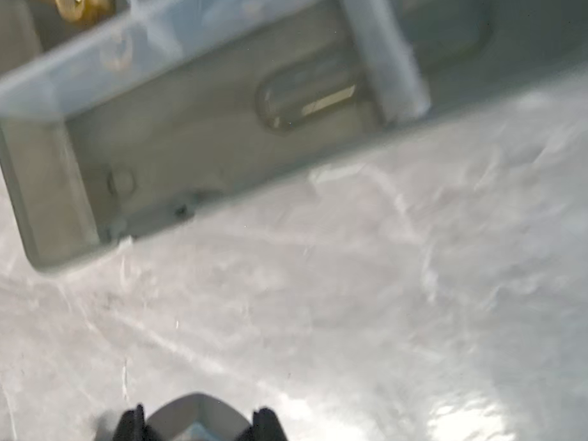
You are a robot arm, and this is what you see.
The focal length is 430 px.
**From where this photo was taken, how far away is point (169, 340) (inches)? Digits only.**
8.0

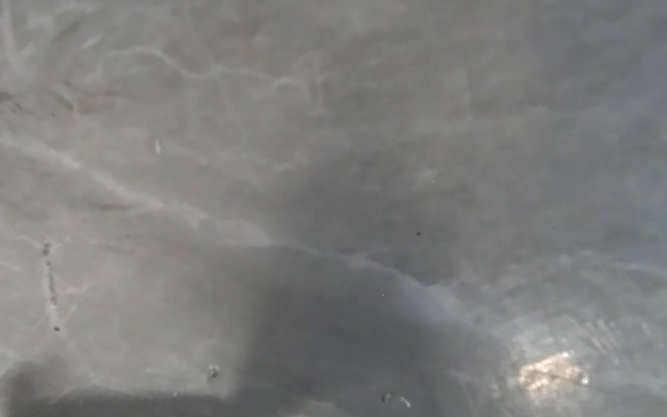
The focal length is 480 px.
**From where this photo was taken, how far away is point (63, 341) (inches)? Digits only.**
4.1

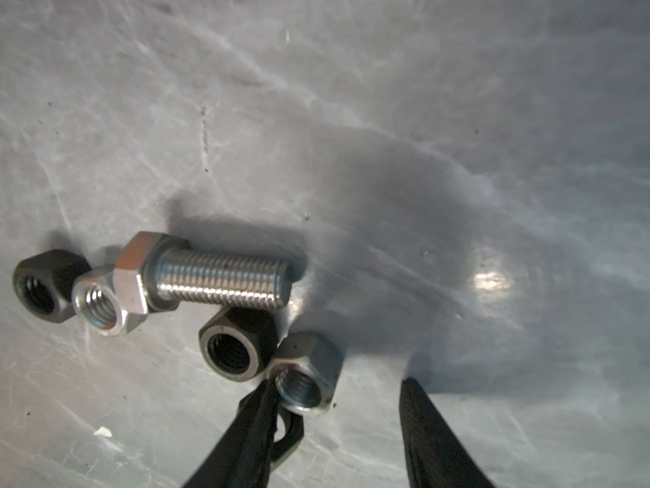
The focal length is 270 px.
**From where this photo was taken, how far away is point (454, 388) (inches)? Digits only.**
3.7

